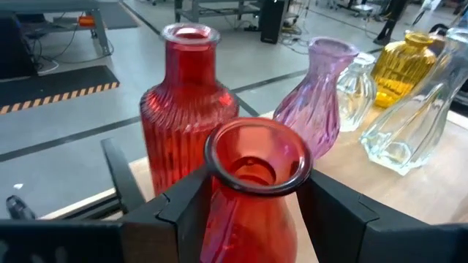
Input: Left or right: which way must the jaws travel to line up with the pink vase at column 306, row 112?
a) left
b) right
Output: b)
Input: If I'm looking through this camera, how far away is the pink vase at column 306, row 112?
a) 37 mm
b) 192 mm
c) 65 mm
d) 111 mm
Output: b)
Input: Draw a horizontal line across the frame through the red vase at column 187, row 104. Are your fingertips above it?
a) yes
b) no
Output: b)
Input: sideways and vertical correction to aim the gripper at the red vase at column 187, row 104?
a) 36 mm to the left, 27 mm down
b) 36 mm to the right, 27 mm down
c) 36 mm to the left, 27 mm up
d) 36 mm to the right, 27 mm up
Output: c)
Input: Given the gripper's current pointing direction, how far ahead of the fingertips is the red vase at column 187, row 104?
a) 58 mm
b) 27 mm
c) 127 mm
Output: b)
